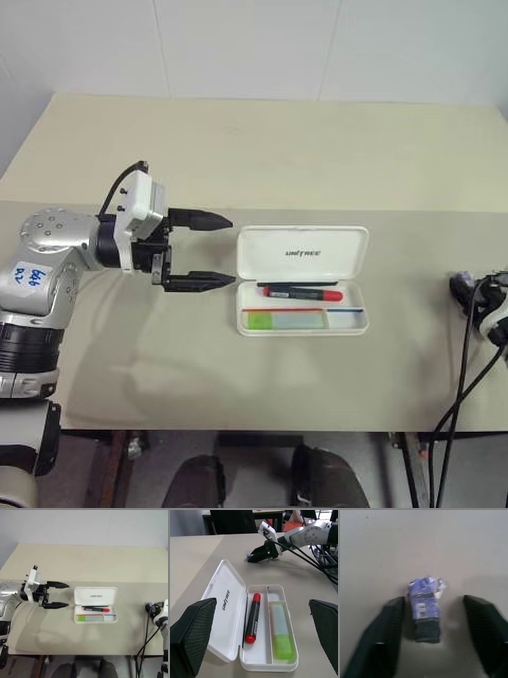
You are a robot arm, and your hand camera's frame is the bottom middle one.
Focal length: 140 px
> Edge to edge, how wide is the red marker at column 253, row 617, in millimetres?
Close to 16 millimetres.
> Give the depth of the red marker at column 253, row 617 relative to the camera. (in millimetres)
Estimated at 258 millimetres.
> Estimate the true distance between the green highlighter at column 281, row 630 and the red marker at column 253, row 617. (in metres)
It's about 0.057 metres.
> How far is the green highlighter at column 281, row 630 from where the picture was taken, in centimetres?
The green highlighter at column 281, row 630 sits about 23.2 centimetres away.
